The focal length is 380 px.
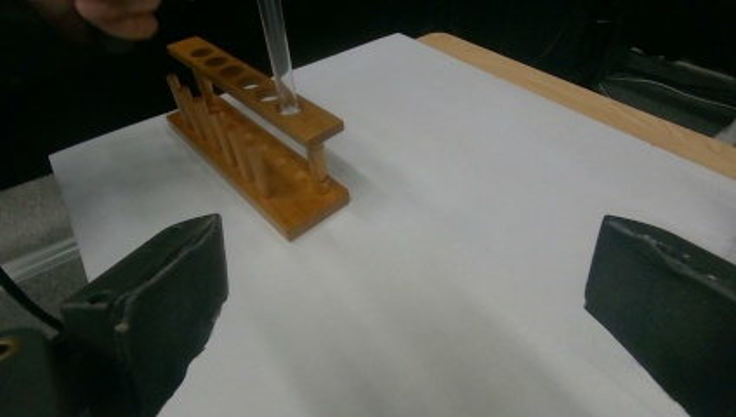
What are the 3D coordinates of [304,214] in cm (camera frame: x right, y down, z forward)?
(-5.2, 0.5, 31.4)

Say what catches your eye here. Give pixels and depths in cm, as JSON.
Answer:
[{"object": "tube", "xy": [276, 47], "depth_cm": 26.5}, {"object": "wooden rack", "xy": [261, 160], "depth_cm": 30.2}]

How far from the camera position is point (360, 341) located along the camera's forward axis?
9.86 inches

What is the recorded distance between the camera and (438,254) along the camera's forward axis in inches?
11.78

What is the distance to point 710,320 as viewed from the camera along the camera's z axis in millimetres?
61

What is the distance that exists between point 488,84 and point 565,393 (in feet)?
1.25

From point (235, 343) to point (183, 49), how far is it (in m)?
0.30

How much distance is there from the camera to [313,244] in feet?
1.02

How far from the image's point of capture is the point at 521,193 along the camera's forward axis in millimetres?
345

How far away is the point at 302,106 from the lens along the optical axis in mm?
301

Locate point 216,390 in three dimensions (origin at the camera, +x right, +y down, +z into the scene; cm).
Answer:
(-9.3, 11.2, 23.1)

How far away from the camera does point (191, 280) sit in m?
0.07

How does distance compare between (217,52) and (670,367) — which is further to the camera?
(217,52)

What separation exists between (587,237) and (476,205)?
9.2cm

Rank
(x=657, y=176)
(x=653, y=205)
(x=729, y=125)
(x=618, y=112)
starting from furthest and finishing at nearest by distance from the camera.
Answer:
1. (x=729, y=125)
2. (x=618, y=112)
3. (x=657, y=176)
4. (x=653, y=205)

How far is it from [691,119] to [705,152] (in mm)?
1445

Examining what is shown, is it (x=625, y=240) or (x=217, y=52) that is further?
(x=217, y=52)

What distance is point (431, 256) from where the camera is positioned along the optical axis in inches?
11.75
